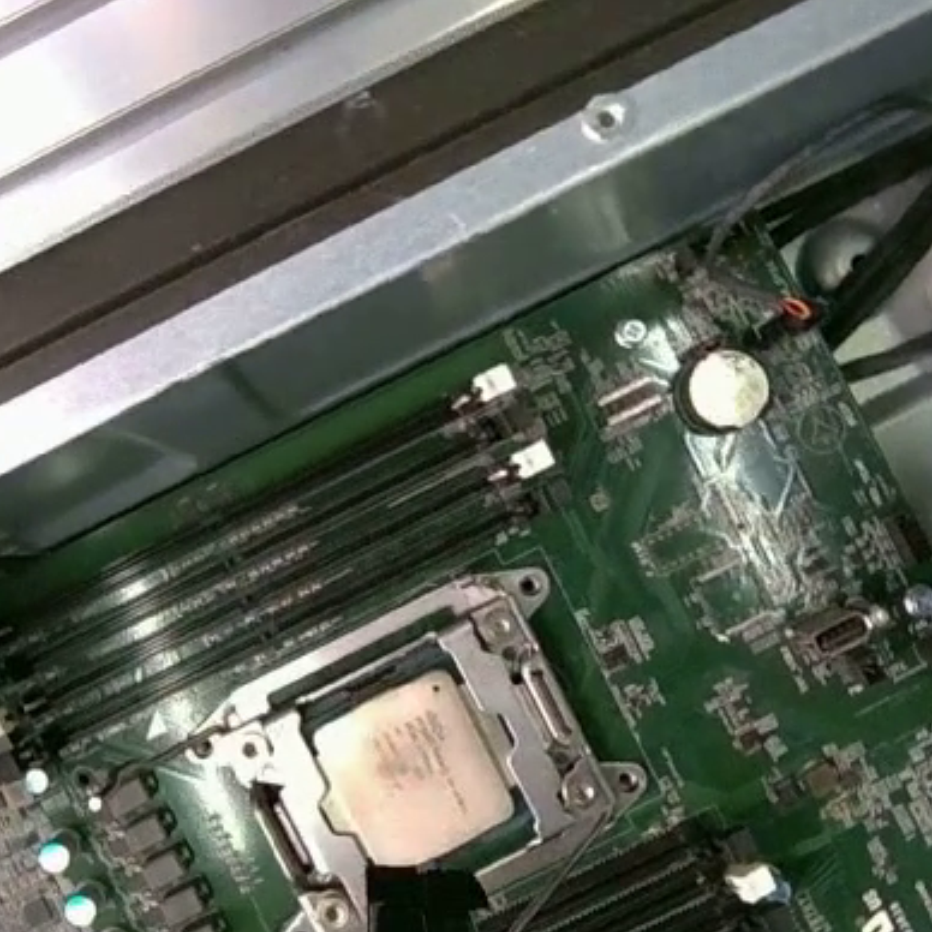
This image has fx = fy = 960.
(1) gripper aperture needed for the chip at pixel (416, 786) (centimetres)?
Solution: 4.3 cm
